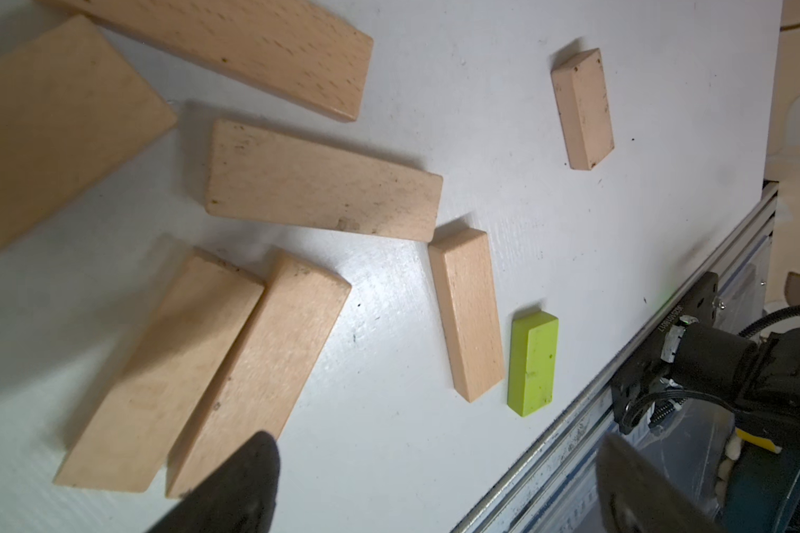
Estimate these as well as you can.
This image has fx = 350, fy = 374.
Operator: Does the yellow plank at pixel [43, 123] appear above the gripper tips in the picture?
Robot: yes
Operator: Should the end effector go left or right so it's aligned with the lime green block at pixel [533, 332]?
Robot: right
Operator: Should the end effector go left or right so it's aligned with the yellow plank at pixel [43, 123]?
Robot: left
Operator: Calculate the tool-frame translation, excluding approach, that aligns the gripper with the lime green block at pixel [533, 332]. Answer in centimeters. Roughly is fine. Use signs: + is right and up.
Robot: [6, -5]
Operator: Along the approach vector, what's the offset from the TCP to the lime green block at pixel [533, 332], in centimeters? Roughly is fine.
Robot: 11
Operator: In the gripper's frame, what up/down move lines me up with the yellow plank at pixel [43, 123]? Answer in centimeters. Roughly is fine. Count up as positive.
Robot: 7
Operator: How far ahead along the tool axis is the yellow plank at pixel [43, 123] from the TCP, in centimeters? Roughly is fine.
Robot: 3
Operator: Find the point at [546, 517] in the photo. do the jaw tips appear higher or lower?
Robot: higher
